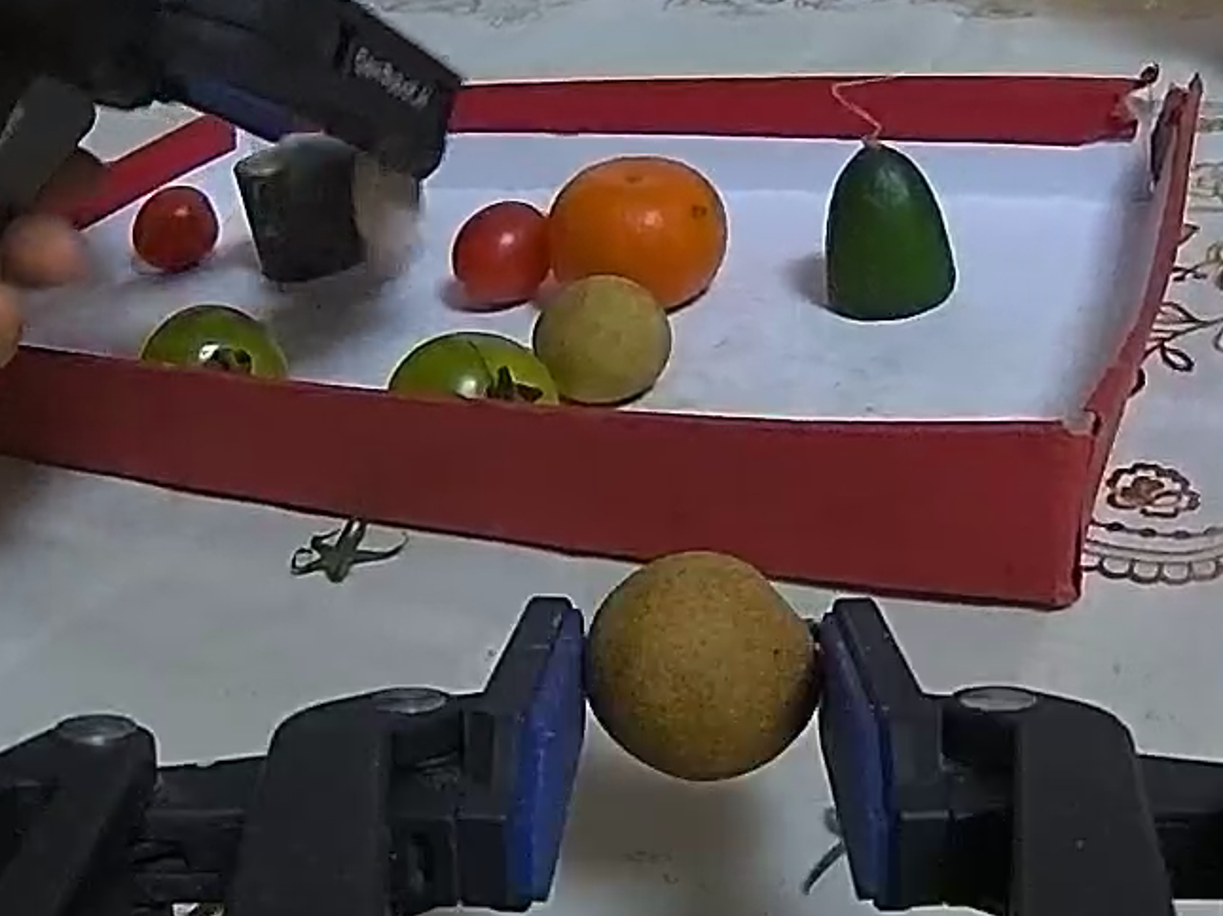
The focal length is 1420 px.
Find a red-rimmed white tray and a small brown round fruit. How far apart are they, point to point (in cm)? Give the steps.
Red-rimmed white tray: pixel (930, 456), depth ≈ 21.7 cm
Small brown round fruit: pixel (698, 653), depth ≈ 13.1 cm
Difference across the image ≈ 3.7 cm
Depth difference = 21.7 - 13.1 = 8.6 cm
Total distance = √(difference across the image² + depth difference²) = √(3.7² + 8.6²) = 9.4 cm
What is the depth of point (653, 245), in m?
0.340
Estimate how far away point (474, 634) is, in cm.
24.0
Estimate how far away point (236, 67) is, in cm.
24.6
